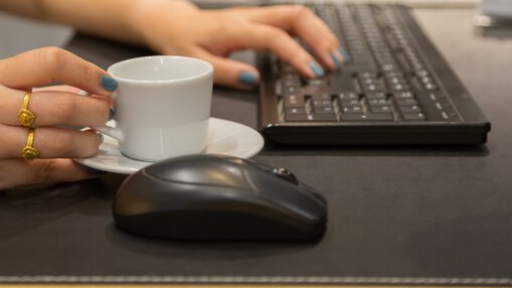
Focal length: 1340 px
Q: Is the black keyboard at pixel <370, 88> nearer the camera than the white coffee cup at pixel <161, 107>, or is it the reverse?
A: The white coffee cup.
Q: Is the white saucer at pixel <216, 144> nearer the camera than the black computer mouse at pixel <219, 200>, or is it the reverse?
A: The black computer mouse.
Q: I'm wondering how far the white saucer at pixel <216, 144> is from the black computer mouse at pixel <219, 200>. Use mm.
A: 114 mm.
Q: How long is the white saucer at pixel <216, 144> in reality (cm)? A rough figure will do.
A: 11 cm.
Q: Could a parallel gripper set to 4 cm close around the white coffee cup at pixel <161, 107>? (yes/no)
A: No.
